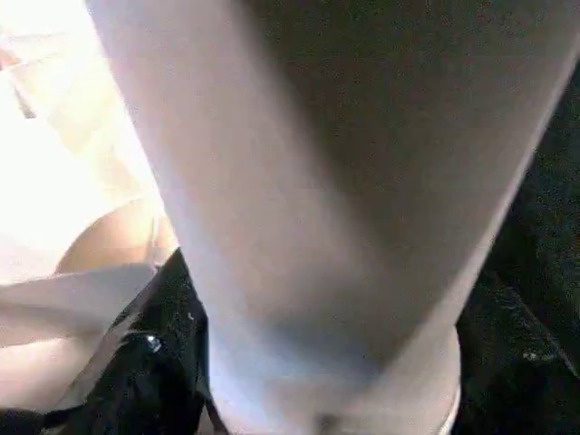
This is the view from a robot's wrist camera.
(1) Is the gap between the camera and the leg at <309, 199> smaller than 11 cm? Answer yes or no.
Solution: Yes
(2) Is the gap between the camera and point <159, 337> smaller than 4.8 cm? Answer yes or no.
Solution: No
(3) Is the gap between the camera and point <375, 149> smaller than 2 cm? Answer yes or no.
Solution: No
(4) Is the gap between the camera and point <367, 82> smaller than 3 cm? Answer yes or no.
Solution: No
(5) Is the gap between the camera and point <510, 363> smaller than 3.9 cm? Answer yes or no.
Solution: No
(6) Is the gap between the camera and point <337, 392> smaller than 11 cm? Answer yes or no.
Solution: Yes
